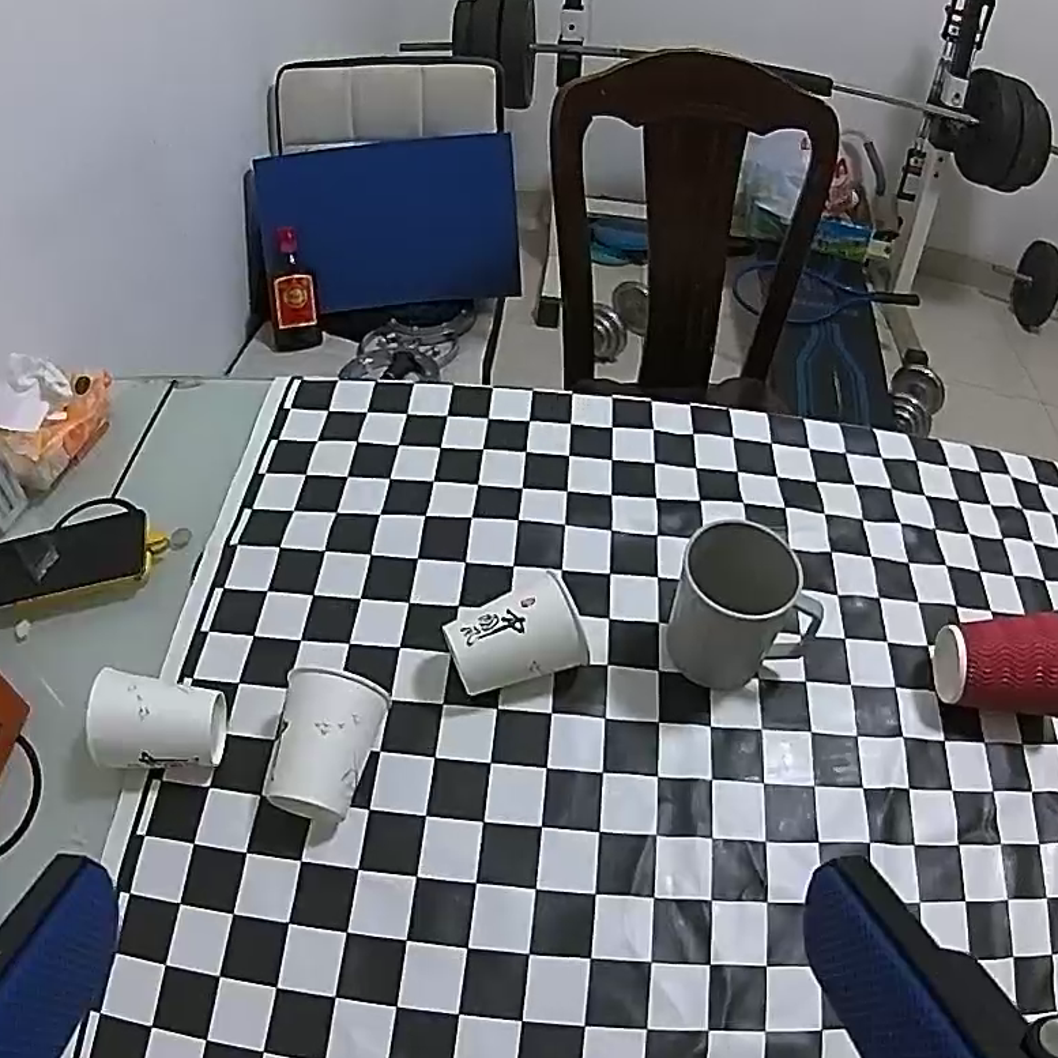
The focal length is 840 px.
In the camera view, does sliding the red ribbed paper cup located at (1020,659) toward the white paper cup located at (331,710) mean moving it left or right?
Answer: Left
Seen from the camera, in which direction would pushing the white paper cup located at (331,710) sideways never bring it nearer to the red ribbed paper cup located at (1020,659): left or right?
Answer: Left
